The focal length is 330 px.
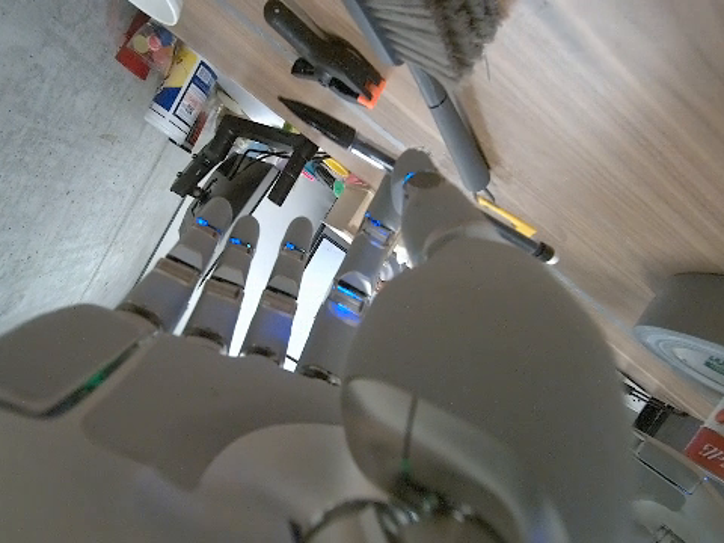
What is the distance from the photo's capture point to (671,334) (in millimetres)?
305

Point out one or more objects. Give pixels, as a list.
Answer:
- pen [518,223]

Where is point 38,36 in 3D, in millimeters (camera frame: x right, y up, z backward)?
(-629, 423, -583)

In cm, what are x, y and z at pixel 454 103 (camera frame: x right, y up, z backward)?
(7.2, 12.5, -28.4)

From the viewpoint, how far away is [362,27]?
0.198m

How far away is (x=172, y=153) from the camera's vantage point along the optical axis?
1545 millimetres

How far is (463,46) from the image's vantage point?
0.616 ft

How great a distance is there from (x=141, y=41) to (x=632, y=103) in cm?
93.2

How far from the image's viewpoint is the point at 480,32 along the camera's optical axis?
19.2 cm

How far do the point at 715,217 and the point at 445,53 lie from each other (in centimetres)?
20.1

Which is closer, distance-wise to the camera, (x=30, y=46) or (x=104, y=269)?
(x=30, y=46)

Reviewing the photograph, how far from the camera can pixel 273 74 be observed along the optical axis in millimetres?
449

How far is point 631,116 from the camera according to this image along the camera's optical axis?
20.8 cm

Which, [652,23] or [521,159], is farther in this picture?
[521,159]

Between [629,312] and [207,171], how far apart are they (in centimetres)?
89.3

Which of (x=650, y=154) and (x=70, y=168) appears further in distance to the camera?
(x=70, y=168)

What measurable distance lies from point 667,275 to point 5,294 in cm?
143.6

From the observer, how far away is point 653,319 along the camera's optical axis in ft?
1.057
